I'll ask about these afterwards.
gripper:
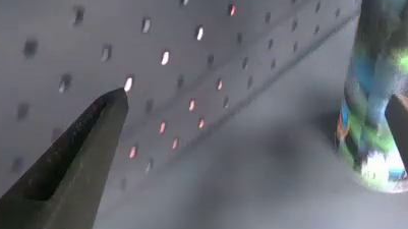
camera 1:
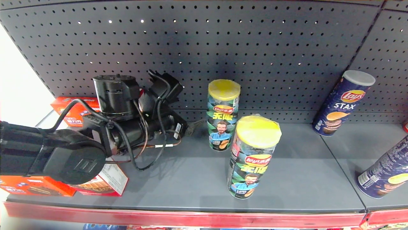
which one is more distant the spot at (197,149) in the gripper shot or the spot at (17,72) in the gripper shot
the spot at (197,149) in the gripper shot
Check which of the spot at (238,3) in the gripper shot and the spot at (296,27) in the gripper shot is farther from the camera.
the spot at (296,27) in the gripper shot
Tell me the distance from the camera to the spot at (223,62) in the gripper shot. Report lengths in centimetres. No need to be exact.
23cm
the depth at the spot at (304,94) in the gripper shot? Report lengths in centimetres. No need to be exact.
27cm
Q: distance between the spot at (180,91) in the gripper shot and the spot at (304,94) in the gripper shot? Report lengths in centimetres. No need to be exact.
11cm
